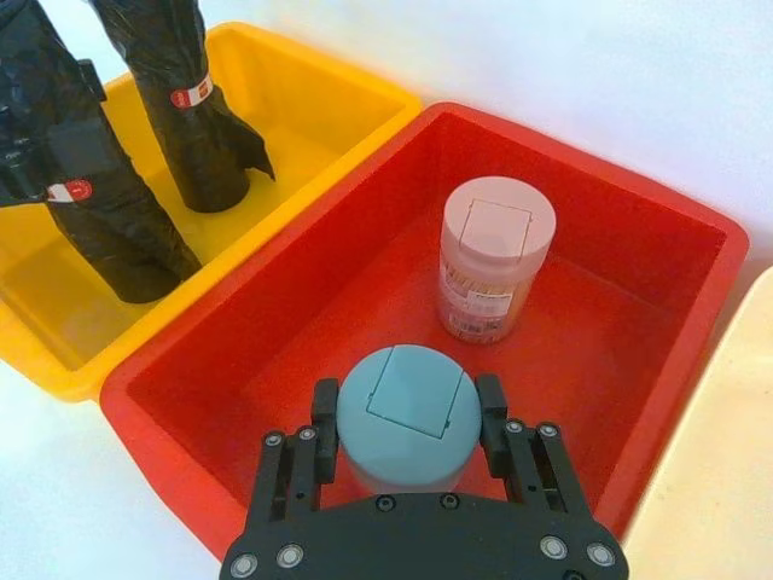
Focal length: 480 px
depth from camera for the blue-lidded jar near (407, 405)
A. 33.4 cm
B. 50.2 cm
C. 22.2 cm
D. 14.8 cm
D
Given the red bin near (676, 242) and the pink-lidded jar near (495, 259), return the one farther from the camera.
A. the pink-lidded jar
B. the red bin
B
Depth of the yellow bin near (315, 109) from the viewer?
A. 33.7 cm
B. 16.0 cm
A
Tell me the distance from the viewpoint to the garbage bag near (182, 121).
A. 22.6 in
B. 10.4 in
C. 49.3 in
B
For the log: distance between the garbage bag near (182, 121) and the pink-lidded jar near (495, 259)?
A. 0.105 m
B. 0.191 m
B
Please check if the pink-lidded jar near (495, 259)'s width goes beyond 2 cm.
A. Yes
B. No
A
